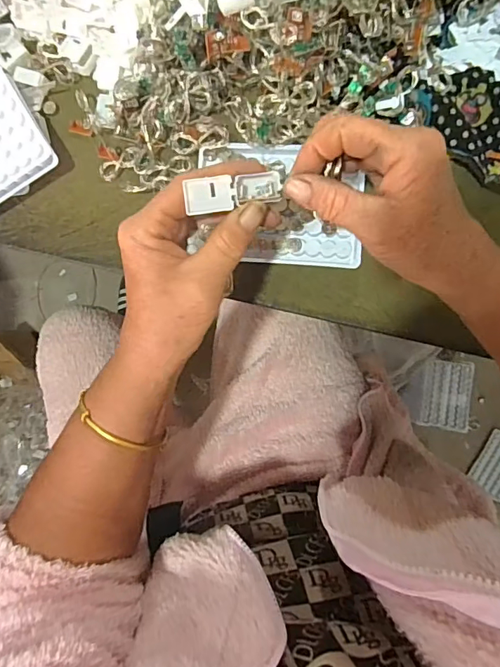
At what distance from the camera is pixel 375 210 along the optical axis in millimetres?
248

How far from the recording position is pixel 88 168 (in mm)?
381

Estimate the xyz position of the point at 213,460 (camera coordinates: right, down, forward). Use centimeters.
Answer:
(-3.6, 12.4, 48.2)

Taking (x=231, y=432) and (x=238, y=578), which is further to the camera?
(x=231, y=432)

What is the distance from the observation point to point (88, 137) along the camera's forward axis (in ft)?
1.241

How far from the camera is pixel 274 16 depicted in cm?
33.3

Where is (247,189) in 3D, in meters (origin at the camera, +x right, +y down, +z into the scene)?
(-0.001, -0.086, 0.273)

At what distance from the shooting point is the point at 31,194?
38.7 centimetres

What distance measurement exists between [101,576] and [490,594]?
0.228 m

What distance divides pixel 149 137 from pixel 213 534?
0.301 m

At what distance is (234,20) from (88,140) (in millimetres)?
150

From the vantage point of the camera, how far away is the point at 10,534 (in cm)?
30.9

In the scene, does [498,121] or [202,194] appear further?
[498,121]

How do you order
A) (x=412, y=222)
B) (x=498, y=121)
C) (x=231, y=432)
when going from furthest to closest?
(x=231, y=432) → (x=498, y=121) → (x=412, y=222)

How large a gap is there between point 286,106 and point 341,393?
0.948 feet

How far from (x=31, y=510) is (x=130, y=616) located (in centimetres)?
9.1

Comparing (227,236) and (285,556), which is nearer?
(227,236)

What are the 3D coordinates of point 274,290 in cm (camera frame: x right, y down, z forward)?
(1.9, -3.5, 36.6)

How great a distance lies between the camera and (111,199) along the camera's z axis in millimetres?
379

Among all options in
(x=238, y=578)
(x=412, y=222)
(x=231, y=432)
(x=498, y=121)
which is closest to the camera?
(x=412, y=222)

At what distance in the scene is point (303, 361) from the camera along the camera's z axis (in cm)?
51.0

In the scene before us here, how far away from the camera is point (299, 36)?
0.335 metres

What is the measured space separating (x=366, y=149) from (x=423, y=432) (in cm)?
89.5
